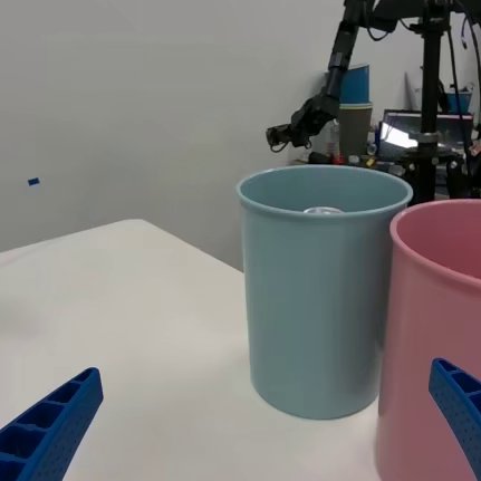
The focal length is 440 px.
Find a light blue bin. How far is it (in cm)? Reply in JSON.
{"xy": [319, 300], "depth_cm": 37.7}
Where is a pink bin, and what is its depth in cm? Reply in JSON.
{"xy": [474, 348], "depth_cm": 25.6}
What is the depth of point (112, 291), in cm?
68.4
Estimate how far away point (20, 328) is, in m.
0.59
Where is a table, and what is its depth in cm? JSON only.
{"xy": [144, 361], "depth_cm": 53.0}
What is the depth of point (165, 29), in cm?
143.5
